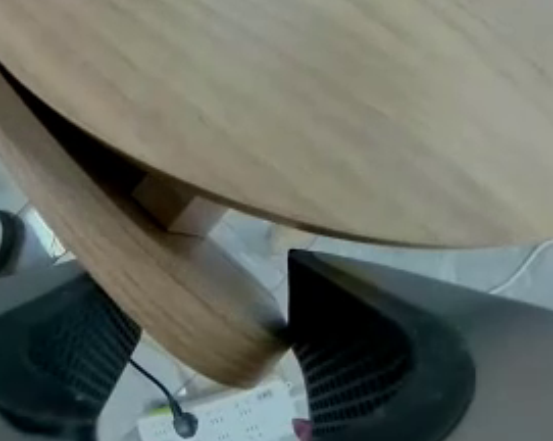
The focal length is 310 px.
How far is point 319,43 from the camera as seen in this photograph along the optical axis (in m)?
0.05

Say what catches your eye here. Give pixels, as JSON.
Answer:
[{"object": "power strip", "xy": [219, 423]}]

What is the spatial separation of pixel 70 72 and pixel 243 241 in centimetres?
45.4

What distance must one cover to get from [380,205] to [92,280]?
68 millimetres

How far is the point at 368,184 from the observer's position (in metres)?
0.05

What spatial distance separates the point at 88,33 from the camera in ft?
0.15

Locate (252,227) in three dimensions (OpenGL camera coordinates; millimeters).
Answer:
(-38, -12, -498)

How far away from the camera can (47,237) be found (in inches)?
18.24

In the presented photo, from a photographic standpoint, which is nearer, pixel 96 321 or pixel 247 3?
pixel 247 3

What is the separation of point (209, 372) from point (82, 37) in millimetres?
81

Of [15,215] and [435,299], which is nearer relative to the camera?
[435,299]

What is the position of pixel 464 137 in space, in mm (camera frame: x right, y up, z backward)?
(35, 13, -53)

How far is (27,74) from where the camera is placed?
0.06 m

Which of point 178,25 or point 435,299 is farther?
point 435,299

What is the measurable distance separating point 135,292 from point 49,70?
0.06 m

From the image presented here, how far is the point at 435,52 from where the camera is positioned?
0.177 feet

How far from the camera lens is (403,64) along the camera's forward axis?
2.08 inches

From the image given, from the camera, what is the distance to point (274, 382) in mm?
474
